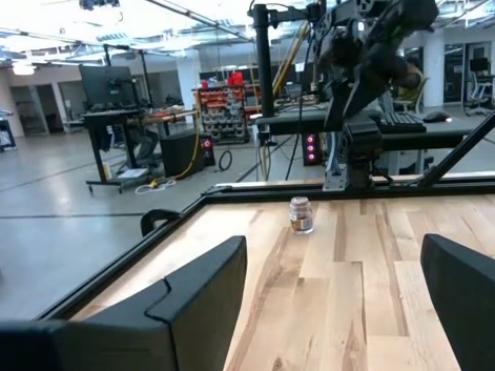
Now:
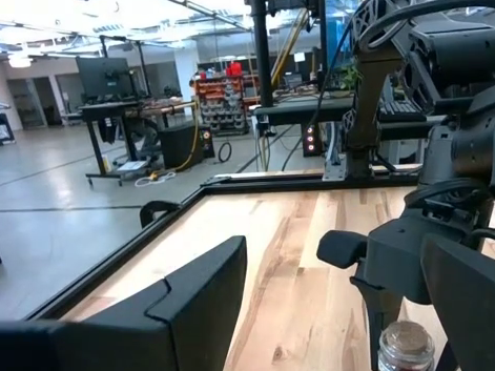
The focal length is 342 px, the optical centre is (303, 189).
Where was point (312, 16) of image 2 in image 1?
[314, 28]
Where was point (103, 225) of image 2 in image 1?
[103, 233]
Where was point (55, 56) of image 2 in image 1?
[58, 64]
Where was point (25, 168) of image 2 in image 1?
[26, 175]
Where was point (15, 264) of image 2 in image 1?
[12, 271]
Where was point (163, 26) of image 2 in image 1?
[166, 36]
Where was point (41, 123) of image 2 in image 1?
[43, 130]
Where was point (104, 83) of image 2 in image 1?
[107, 91]
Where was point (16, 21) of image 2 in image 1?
[20, 30]
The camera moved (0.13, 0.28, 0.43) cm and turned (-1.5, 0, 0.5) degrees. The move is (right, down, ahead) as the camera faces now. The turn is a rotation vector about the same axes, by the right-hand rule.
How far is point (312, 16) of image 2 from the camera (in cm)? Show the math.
Same point in image 1: (314, 28)
Lens distortion: small
Corrected for the turn = (314, 28) rotated by (1.5, 0, -0.5) degrees = (313, 17)
Disparity in x = 313 − 312 = 1 px, too small to triangulate
Depth ≈ 119.5 cm
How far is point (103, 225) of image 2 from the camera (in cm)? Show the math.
Same point in image 1: (103, 233)
Lens distortion: small
Corrected for the turn = (103, 233) rotated by (1.5, 0, -0.5) degrees = (104, 226)
Disparity in x = 104 − 103 = 1 px, too small to triangulate
Depth ≈ 319.6 cm
